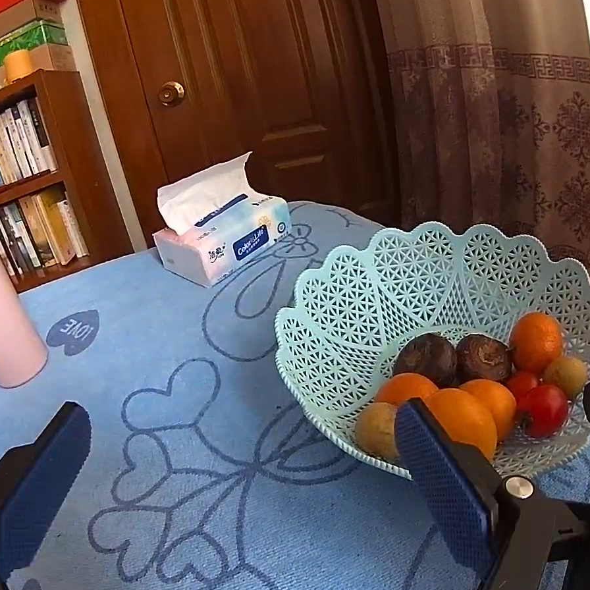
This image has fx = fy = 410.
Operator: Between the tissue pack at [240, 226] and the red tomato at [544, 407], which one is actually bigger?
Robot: tissue pack
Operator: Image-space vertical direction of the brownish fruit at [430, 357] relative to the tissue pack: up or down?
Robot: down
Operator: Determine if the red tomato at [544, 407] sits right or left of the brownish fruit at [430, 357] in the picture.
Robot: right
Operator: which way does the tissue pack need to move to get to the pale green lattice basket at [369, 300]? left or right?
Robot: right
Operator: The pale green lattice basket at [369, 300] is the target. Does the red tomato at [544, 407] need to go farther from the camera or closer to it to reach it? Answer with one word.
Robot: farther
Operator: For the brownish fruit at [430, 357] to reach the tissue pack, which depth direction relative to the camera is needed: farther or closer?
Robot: farther
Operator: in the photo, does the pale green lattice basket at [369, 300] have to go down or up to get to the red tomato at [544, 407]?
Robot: down
